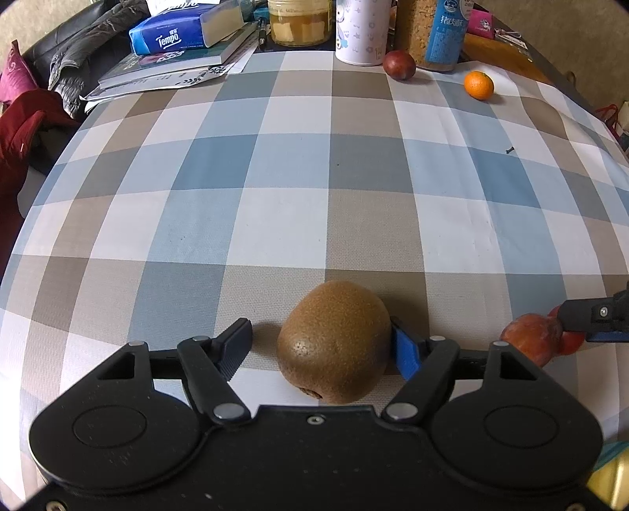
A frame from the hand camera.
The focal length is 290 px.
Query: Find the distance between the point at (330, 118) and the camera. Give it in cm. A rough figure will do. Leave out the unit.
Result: 25
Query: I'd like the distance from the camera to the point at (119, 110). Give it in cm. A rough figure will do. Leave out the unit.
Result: 29
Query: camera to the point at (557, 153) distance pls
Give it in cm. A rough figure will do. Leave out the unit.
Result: 24
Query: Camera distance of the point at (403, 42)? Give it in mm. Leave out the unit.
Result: 294
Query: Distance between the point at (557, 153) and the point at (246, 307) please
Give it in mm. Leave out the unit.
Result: 371
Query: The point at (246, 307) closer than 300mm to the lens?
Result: yes
